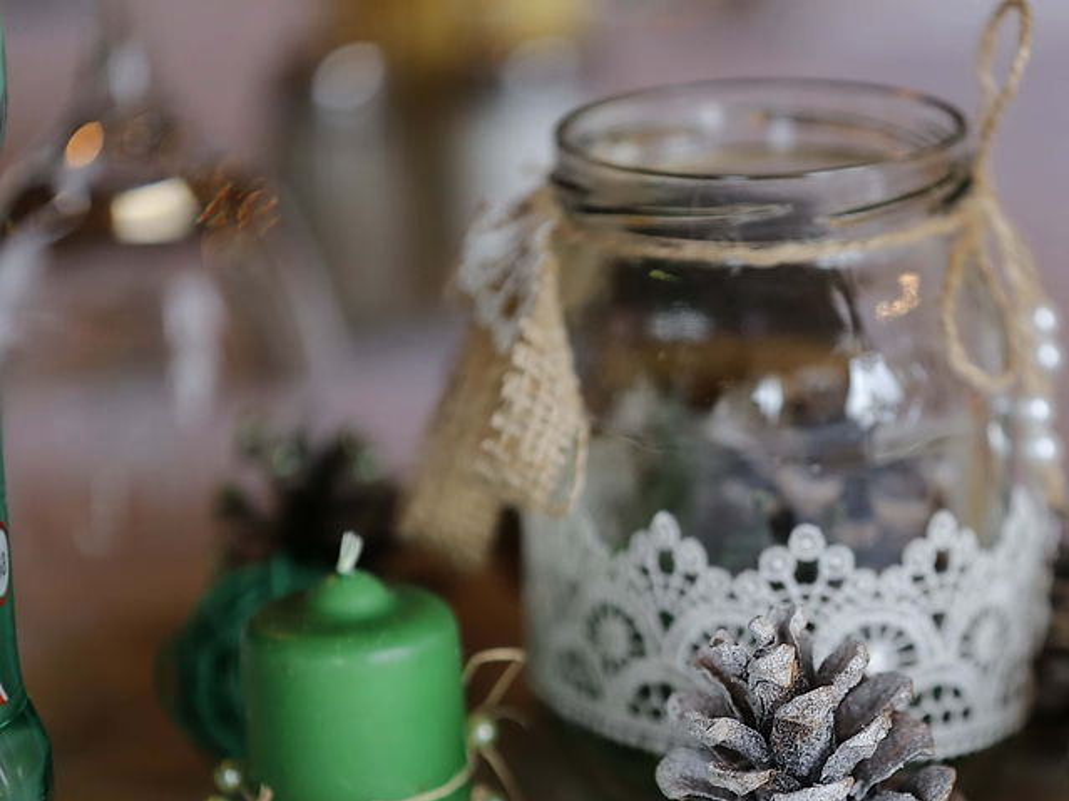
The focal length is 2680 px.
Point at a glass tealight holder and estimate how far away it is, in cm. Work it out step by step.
Pixel: (790, 407)
Endpoints: (750, 81), (941, 753)
Size in pixels = √((941 - 750)² + (753 - 81)²) = 699 px
Real size ≈ 12.3 cm
Distance = focal length · real size / size in pixels = 2680 · 12.3 / 699 = 47.2 cm
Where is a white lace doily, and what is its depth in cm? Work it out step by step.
Pixel: (892, 611)
Endpoints: (531, 621), (1048, 616)
Size in pixels = √((1048 - 531)² + (621 - 616)²) = 517 px
Real size ≈ 9.1 cm
Distance = focal length · real size / size in pixels = 2680 · 9.1 / 517 = 47.2 cm
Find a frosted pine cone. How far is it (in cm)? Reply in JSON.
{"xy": [808, 793], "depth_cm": 42.1}
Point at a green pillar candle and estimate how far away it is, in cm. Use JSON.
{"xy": [358, 731], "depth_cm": 44.6}
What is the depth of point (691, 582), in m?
0.46
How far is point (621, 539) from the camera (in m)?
0.47
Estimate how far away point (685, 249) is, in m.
0.46
